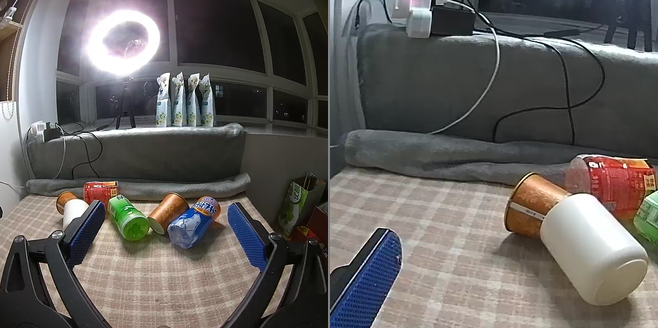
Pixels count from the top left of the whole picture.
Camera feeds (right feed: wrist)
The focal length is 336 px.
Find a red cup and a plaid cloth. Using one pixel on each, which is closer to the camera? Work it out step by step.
Red cup: at (613, 182), depth: about 36.3 cm
Plaid cloth: at (455, 321), depth: about 24.6 cm
Compare the depths: 24.6 < 36.3
Answer: plaid cloth
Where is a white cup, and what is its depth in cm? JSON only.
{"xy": [594, 250], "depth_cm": 26.6}
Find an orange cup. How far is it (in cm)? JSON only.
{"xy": [534, 209], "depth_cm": 33.0}
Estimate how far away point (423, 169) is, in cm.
45.7
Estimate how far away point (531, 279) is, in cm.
30.6
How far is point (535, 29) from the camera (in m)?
1.17
